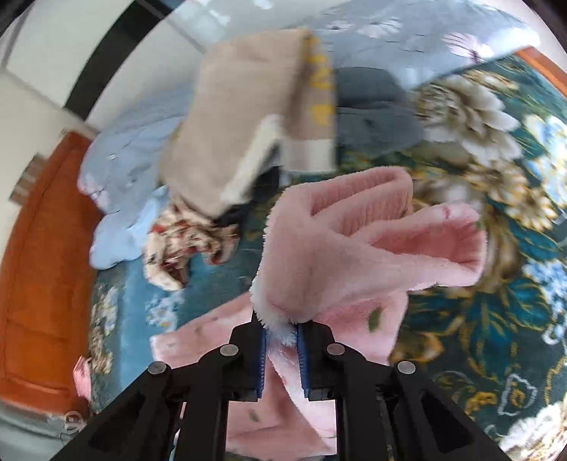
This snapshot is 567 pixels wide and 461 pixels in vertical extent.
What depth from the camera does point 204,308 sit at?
0.435 meters

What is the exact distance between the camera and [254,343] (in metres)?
0.082

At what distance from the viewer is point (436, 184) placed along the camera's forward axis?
0.923 feet

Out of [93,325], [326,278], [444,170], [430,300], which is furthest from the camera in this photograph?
[93,325]

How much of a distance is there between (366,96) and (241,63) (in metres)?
0.227

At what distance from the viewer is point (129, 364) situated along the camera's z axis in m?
0.527

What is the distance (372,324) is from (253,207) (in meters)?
0.380

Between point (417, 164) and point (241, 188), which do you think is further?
point (241, 188)

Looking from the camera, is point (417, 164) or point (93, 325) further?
point (93, 325)

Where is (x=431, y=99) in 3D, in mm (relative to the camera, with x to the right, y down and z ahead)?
(287, -259, 332)

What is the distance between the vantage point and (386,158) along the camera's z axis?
0.345 metres

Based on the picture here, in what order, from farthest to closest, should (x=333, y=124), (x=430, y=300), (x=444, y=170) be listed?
1. (x=333, y=124)
2. (x=444, y=170)
3. (x=430, y=300)

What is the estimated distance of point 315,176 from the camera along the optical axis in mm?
411

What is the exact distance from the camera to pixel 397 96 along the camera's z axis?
0.363m

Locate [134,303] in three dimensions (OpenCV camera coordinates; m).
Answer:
(-0.491, 0.233, 0.624)

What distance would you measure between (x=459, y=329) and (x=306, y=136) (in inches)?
13.99

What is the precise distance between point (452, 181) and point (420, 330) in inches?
8.34

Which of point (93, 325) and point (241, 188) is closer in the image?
point (241, 188)

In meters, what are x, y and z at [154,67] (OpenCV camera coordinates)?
(-0.893, -1.173, 1.152)

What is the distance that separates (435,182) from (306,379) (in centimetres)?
32.9

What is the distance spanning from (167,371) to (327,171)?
0.363 metres

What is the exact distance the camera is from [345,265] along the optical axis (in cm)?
10.0

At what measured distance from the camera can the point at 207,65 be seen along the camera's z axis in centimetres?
36.4
